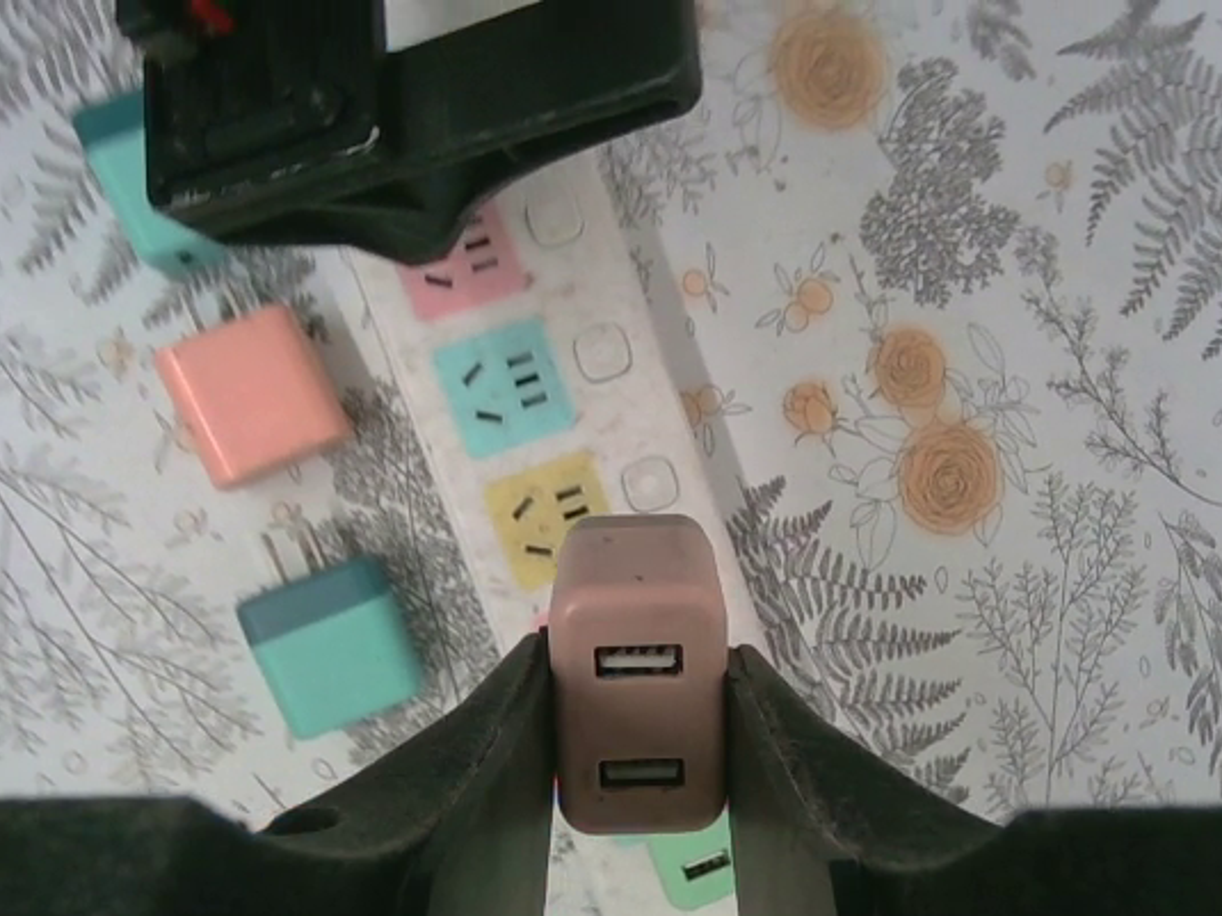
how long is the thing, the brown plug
The span of the brown plug along its longest direction is 2.0 inches.
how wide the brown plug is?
Measured across, the brown plug comes to 1.0 inches.
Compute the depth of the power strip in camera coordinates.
The estimated depth of the power strip from the camera is 10.4 inches.
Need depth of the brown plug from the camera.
From the lens, the brown plug is about 5.2 inches away.
